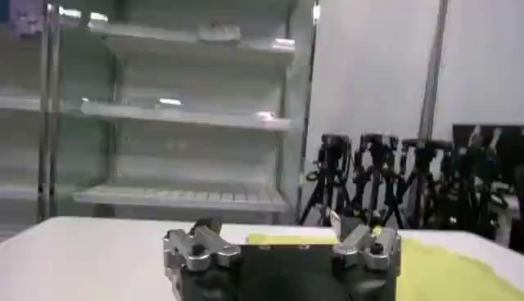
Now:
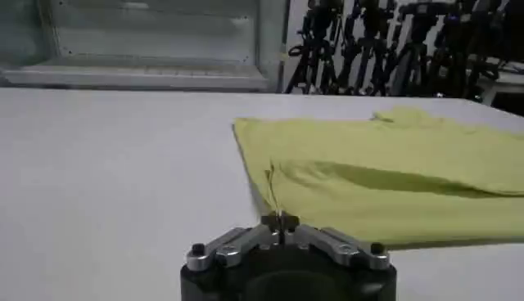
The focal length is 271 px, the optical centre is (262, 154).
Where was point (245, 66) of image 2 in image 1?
[267, 189]
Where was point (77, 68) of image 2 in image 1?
[128, 189]
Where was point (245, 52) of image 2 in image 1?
[268, 176]
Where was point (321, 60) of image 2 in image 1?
[335, 186]
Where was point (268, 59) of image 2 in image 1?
[288, 183]
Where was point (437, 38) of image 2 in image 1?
[442, 166]
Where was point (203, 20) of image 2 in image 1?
[234, 150]
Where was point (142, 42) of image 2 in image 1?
[181, 167]
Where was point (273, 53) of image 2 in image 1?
[292, 178]
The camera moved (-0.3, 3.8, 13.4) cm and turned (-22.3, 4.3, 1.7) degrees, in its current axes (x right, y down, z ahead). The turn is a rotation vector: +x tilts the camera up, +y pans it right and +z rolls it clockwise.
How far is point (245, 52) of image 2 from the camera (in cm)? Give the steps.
Same point in image 1: (268, 176)
Lens distortion: small
Corrected for the turn = (268, 176) rotated by (22.3, -4.3, -1.7) degrees = (246, 68)
Disparity in y = 68 - 52 = 16 px
Pixels from centre = 68 - 154 = -86 px
Depth = (focal length * move down - pixels from centre * move ahead) / disparity = (271 * 3.8 - (-86) * 13.4) / 16 = (1029.8 - (-1152.4)) / 16 = 2182.2 / 16 = 136.4 cm
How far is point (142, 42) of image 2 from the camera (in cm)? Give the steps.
Same point in image 1: (181, 167)
Lens distortion: small
Corrected for the turn = (181, 167) rotated by (22.3, -4.3, -1.7) degrees = (151, 60)
Disparity in y = 60 - 42 = 18 px
Pixels from centre = 60 - 154 = -94 px
Depth = (focal length * move down - pixels from centre * move ahead) / disparity = (271 * 3.8 - (-94) * 13.4) / 18 = (1029.8 - (-1259.6)) / 18 = 2289.4 / 18 = 127.2 cm
